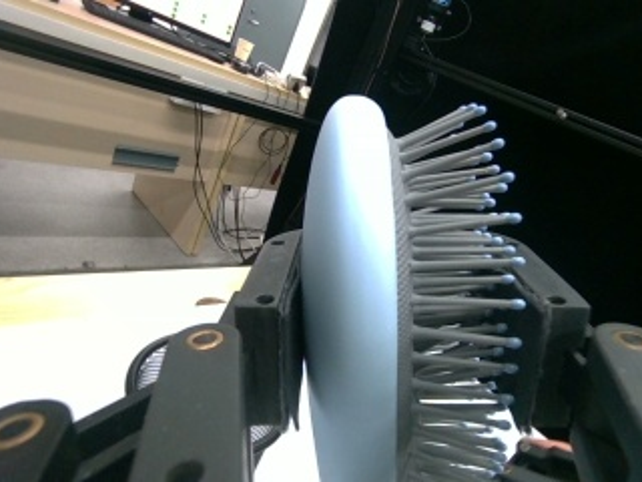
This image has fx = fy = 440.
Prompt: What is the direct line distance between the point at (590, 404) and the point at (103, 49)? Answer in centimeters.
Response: Roughly 137.5 centimeters in a straight line.

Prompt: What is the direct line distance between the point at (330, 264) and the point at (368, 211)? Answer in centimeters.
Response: Roughly 1.2 centimeters in a straight line.

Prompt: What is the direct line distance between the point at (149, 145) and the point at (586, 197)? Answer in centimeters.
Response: Roughly 130.9 centimeters in a straight line.

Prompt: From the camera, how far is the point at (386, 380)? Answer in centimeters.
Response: 7.3 centimeters from the camera.

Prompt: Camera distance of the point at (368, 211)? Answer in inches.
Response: Roughly 3.0 inches from the viewpoint.

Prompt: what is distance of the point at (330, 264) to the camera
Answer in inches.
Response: 3.1 inches from the camera.

